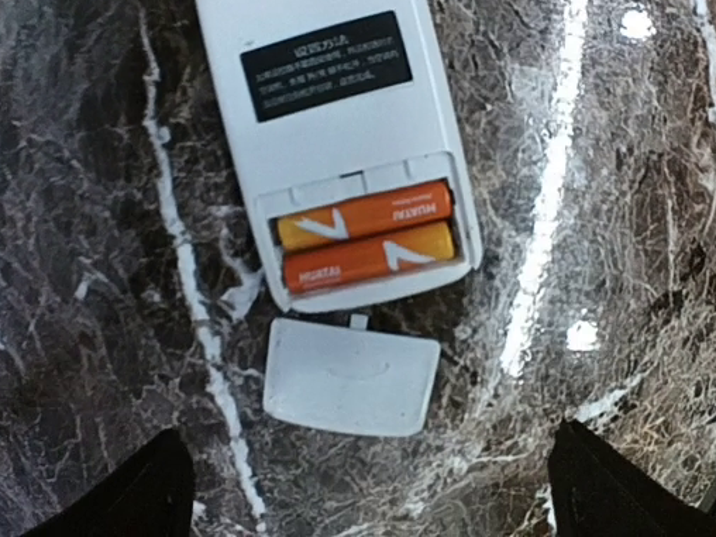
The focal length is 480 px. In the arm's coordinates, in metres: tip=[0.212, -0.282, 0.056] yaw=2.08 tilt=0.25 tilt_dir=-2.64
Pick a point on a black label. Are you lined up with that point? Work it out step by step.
Black label: pixel (350, 58)
Spot straight below the gripper: (371, 366)
Offset right in the image ≈ -0.004 m
Offset up in the image ≈ 0.083 m
Image right, in the arm's axes = (cos(yaw), sin(yaw)) = (cos(2.08), sin(2.08)) = (-0.487, 0.873)
Image up, in the arm's axes = (-sin(yaw), cos(yaw)) = (-0.873, -0.487)
Move = offset right × image right + offset up × image up = -0.004 × (-0.487, 0.873) + 0.083 × (-0.873, -0.487) = (-0.071, -0.044) m
Goal = tip + move = (0.212, -0.282) + (-0.071, -0.044) = (0.141, -0.326) m
Length of the move = √((-0.071)² + (-0.044)²) = 0.084 m
Lined up (within 0.02 m)? 0.084 ≥ 0.02, so no
